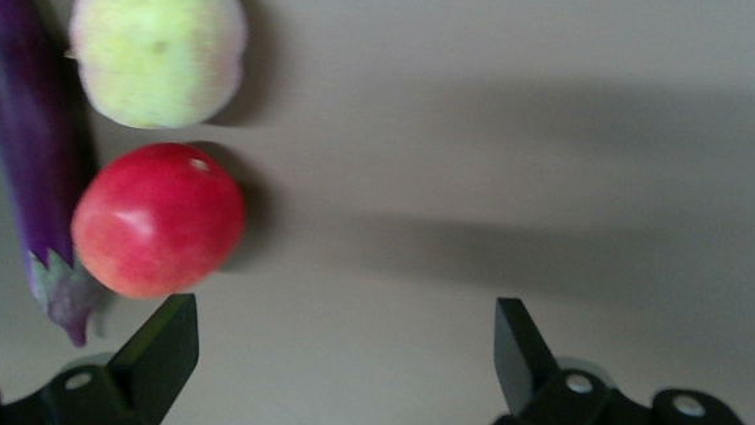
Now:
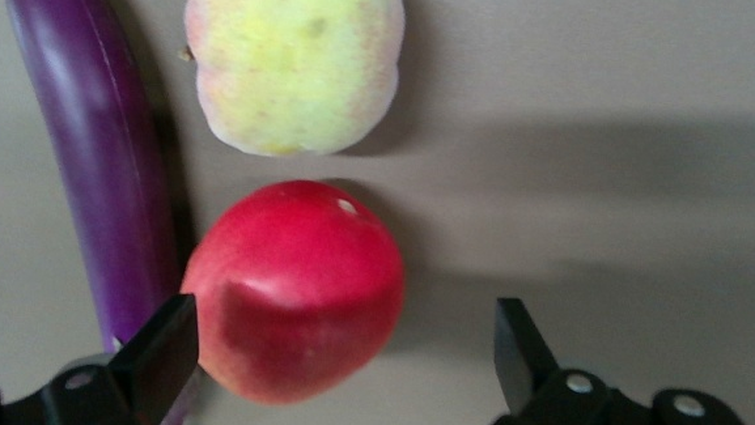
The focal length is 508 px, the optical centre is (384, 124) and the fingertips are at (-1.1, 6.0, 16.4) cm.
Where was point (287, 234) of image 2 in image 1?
[148, 183]
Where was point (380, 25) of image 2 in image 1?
[211, 44]
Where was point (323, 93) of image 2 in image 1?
[167, 90]
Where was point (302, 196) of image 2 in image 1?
[163, 156]
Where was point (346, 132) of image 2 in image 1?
[189, 115]
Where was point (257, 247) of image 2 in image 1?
[125, 191]
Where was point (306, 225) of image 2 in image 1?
[163, 177]
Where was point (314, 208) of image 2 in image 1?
[171, 165]
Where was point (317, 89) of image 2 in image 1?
[162, 87]
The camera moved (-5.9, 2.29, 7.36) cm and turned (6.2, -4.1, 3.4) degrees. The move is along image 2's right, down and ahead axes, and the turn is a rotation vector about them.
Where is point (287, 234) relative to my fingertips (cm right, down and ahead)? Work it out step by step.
Match in image 1: (148, 183)
Lens distortion: small
Without the rotation = (148, 183) rotated by (-6.2, 4.1, -3.4) degrees = (192, 250)
Shift in x = 192 - 287 = -95 px
Pixels from centre = 192 - 384 = -192 px
Depth = (focal length * move right - pixels from centre * move ahead) / shift = (508 * (-5.9) - (-192) * 7.36) / (-95) = (-2997.2 - (-1413.12)) / (-95) = -1584.08 / (-95) = 16.7 cm
Right of the camera = (x - centre x) * depth / focal length = (287 - 384) * 16.7 / 508 = -3.2 cm
Down from the camera = (y - centre y) * depth / focal length = (234 - 124) * 16.7 / 508 = 3.6 cm
From the fingertips = (right, down, depth) - fingertips = (-3.2, 3.6, 16.7) - (-1.1, 6.0, 16.4) = (-2.1, -2.4, 0.3) cm
Between the fingers? no
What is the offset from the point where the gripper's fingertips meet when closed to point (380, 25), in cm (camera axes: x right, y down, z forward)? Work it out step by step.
Match in image 1: (211, 44)
Lens distortion: small
Without the rotation = (211, 44) rotated by (-6.2, 4.1, -3.4) degrees = (250, 110)
Shift in x = 250 - 380 = -130 px
Pixels from centre = 250 - 384 = -134 px
Depth = (focal length * move right - pixels from centre * move ahead) / shift = (508 * (-5.9) - (-134) * 7.36) / (-130) = (-2997.2 - (-986.24)) / (-130) = -2010.96 / (-130) = 15.5 cm
Right of the camera = (x - centre x) * depth / focal length = (380 - 384) * 15.5 / 508 = -0.1 cm
Down from the camera = (y - centre y) * depth / focal length = (25 - 124) * 15.5 / 508 = -3.0 cm
From the fingertips = (right, down, depth) - fingertips = (-0.1, -3.0, 15.5) - (-1.1, 6.0, 16.4) = (1.0, -9.0, -0.9) cm
Between the fingers? no
